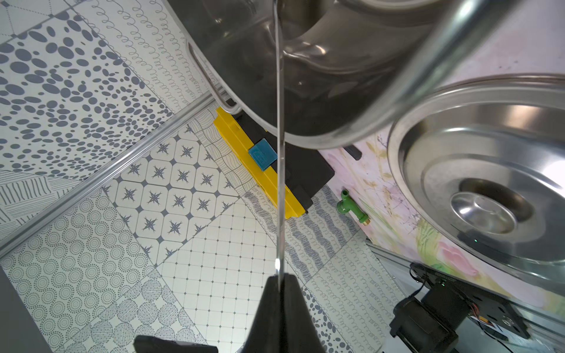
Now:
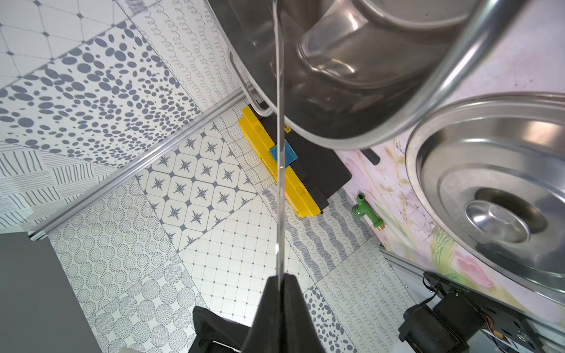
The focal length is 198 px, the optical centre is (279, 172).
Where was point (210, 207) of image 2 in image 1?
[189, 215]
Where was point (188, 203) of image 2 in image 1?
[164, 213]
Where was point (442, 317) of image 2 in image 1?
[431, 309]
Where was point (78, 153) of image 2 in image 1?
[27, 167]
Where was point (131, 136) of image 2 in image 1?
[93, 144]
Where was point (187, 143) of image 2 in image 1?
[160, 148]
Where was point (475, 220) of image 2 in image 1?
[461, 212]
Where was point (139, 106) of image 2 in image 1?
[97, 110]
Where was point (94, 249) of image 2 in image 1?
[57, 273]
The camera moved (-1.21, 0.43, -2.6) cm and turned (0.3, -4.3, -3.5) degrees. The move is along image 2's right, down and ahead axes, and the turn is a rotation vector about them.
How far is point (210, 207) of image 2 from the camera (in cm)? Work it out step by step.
Match in image 1: (189, 215)
Lens distortion: small
Without the rotation = (189, 215) rotated by (-0.3, 4.3, 3.5) degrees = (204, 210)
Parallax in x = 204 - 210 = -6 px, too small to triangulate
Estimated depth ≈ 72.0 cm
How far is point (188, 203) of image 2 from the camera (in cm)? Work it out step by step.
Match in image 1: (164, 213)
Lens distortion: small
Without the rotation = (164, 213) rotated by (-0.3, 4.3, 3.5) degrees = (181, 206)
Parallax in x = 181 - 188 = -7 px, too small to triangulate
Estimated depth ≈ 71.9 cm
